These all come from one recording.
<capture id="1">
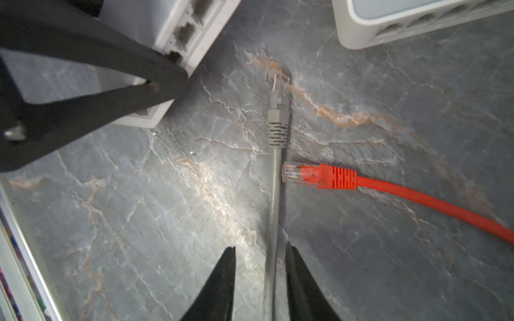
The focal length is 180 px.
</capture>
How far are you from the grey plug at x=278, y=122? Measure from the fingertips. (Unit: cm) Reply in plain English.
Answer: The grey plug at x=278, y=122 sits 7.4 cm from the gripper's fingertips.
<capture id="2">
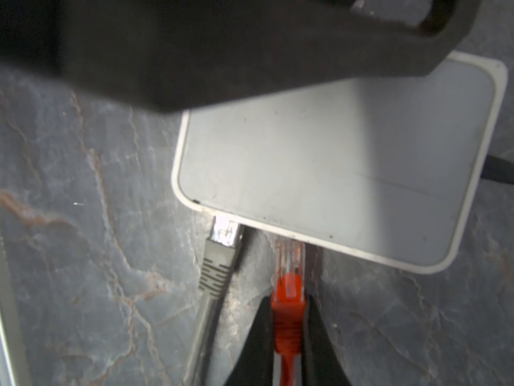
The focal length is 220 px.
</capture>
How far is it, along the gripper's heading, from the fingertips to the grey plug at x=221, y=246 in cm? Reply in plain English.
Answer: The forward distance from the fingertips along the approach axis to the grey plug at x=221, y=246 is 1.3 cm.
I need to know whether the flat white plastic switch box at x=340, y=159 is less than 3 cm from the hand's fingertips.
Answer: No.
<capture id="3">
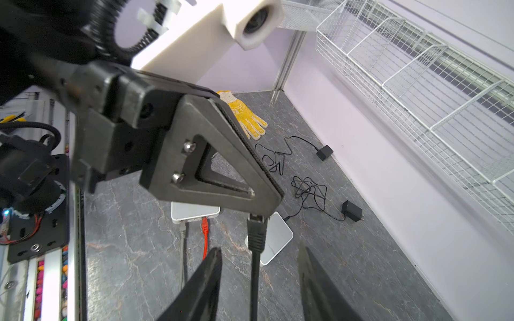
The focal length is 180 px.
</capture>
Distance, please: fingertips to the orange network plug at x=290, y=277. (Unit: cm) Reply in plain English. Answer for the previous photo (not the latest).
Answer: The Euclidean distance from the gripper fingertips to the orange network plug at x=290, y=277 is 1.7 cm.
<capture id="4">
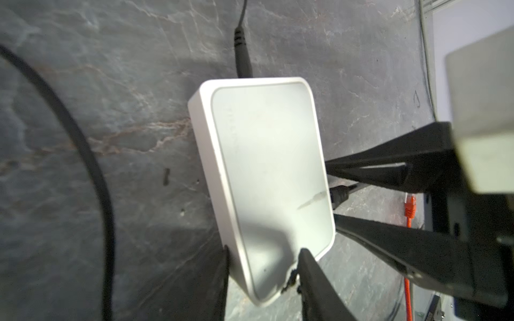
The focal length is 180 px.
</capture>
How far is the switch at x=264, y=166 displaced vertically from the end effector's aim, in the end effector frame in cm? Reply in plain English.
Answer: In the eye-in-hand camera, the up/down gap between the gripper's aim and the switch at x=264, y=166 is 4.3 cm up.
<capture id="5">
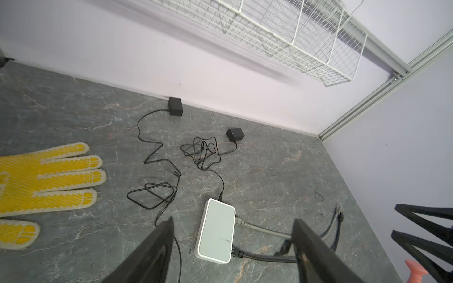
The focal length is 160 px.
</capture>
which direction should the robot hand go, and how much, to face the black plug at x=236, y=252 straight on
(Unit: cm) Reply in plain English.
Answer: Before approaching the black plug at x=236, y=252, the arm must first move 1.8 cm right and 26.9 cm down.
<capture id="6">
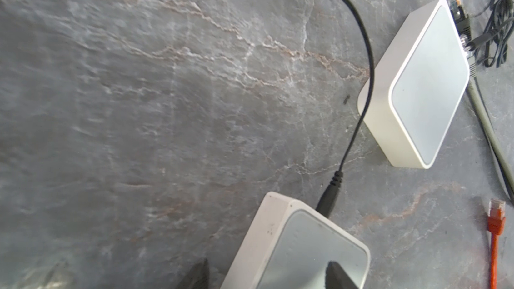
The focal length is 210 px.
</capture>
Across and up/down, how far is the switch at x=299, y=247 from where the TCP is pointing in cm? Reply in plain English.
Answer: To line the gripper up with the switch at x=299, y=247, it should move 1.7 cm right and 1.2 cm up.
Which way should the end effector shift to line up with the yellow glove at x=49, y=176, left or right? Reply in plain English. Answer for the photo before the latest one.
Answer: To bring the tool in line with the yellow glove at x=49, y=176, nudge it left.
